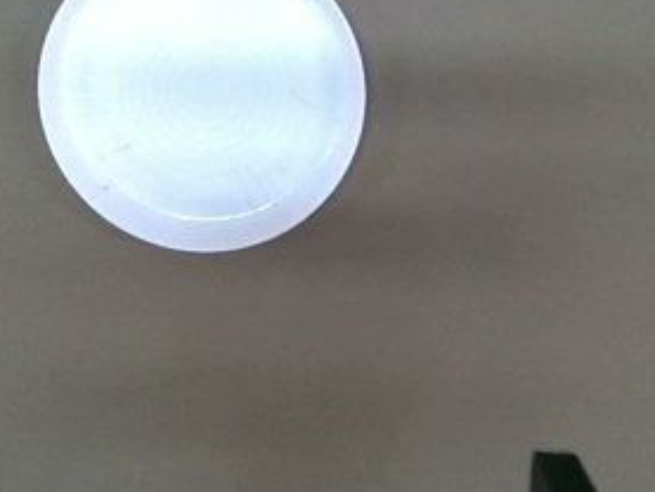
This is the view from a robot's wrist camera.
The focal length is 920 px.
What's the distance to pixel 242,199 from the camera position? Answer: approximately 542mm
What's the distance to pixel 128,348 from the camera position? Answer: approximately 579mm
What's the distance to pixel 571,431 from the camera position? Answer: approximately 599mm
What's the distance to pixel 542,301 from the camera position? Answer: approximately 570mm
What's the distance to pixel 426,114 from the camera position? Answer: approximately 531mm
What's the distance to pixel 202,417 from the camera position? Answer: approximately 595mm
